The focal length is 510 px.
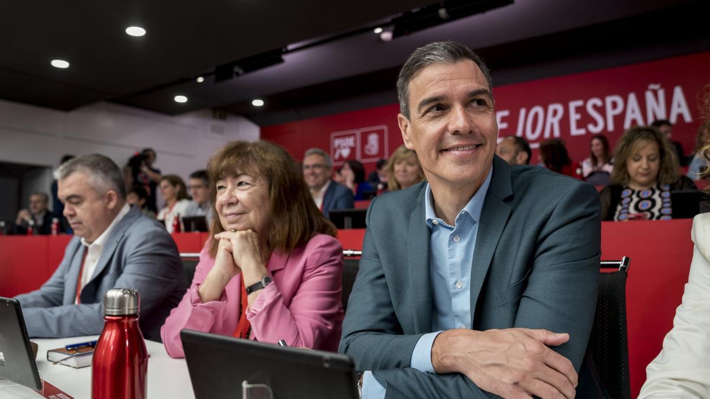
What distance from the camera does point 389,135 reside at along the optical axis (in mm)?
9070

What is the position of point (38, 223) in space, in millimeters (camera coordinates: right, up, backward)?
(-4633, -355, -7523)

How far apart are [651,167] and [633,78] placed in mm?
4572

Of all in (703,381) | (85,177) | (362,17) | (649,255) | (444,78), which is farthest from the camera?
(362,17)

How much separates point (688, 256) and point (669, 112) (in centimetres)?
609

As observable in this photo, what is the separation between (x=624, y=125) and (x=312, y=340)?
22.7 ft

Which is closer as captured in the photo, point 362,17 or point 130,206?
point 130,206

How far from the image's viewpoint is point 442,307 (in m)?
1.25

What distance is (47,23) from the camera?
5477 mm

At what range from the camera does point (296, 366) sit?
58cm

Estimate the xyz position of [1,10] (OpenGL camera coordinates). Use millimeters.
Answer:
(-3527, 1883, -5133)

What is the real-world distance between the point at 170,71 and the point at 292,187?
613cm

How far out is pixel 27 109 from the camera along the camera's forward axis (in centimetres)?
869

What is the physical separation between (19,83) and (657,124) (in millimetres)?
8693

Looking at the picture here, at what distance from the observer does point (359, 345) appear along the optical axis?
1159 millimetres

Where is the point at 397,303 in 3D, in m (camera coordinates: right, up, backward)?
(0.10, -0.25, -1.24)

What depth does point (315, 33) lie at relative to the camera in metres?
5.91

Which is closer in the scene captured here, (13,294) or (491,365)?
(491,365)

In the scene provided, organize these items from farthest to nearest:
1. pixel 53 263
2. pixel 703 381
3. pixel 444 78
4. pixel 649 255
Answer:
pixel 53 263
pixel 649 255
pixel 444 78
pixel 703 381

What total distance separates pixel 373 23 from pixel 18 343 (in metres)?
6.22

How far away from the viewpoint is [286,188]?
175cm

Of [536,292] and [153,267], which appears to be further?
[153,267]

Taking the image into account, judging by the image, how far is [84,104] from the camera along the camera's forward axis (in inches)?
344
